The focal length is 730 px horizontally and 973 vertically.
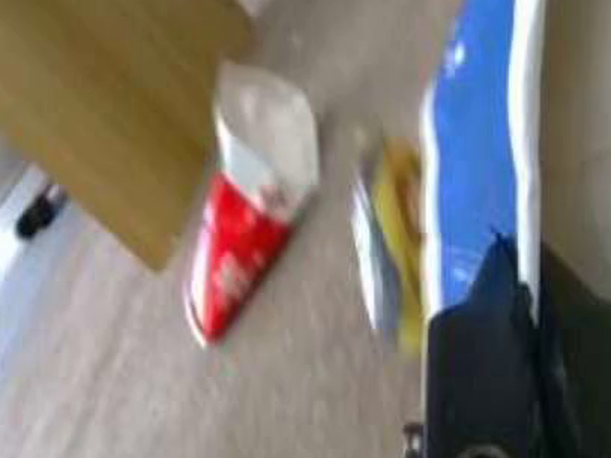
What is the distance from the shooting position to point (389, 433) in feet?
1.035

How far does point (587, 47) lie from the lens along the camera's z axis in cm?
15.0

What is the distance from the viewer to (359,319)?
0.379 m

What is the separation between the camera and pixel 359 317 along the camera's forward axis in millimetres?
380
